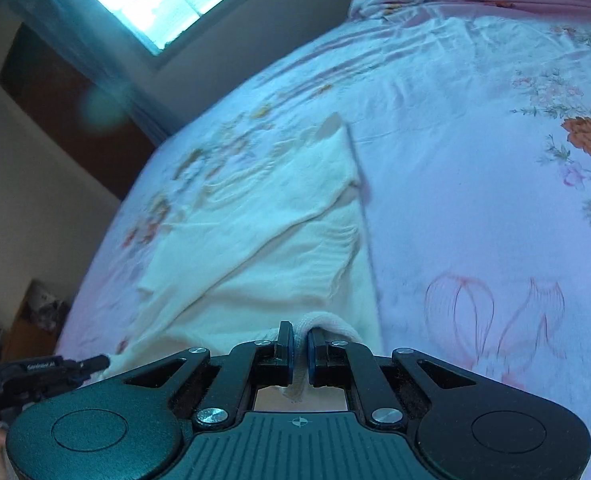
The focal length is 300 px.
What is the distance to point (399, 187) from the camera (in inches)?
10.57

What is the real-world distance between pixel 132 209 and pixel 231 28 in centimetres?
140.5

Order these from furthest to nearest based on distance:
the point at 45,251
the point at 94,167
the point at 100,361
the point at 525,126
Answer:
the point at 94,167
the point at 45,251
the point at 100,361
the point at 525,126

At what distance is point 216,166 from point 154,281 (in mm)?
284

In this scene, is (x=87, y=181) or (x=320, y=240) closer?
(x=320, y=240)

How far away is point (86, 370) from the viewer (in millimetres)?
244

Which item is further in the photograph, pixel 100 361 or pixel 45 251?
pixel 45 251

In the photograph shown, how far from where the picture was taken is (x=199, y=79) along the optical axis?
1786mm

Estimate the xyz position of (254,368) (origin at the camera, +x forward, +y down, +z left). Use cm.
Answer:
(8.1, 3.8, 1.2)

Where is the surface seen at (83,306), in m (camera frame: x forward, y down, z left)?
(0.720, 0.190, 0.647)

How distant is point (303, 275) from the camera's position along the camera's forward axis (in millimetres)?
268

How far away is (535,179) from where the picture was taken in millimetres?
183

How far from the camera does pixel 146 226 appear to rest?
0.691 m

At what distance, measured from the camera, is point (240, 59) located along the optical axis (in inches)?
66.27

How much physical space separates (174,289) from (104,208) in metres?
2.757

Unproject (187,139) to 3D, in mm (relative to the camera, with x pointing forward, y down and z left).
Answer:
(1070, -399, 420)

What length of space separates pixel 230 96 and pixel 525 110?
111.7 centimetres

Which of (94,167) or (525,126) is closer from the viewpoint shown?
(525,126)

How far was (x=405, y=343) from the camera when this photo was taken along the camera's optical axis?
181 millimetres

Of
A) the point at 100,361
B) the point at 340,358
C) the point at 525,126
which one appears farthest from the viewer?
the point at 100,361

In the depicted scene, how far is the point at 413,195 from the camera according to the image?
0.252 meters

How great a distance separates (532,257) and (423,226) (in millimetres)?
93

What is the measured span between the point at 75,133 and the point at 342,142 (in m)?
2.762
